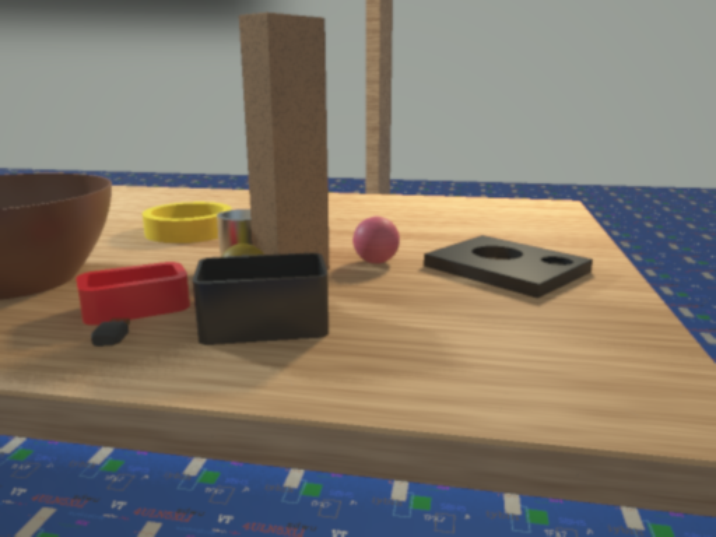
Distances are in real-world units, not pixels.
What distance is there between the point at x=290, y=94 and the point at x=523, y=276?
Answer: 9.0 inches.
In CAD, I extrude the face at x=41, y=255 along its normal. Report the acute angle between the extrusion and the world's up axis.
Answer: 62 deg.
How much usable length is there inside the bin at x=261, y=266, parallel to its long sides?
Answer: 3.2 inches.
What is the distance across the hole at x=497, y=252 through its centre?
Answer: 1.8 inches.
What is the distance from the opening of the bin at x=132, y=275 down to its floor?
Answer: 0.7 inches.
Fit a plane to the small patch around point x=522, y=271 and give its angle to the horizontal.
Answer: 2 deg.
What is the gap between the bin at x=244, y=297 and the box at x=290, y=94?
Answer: 1.9 inches.
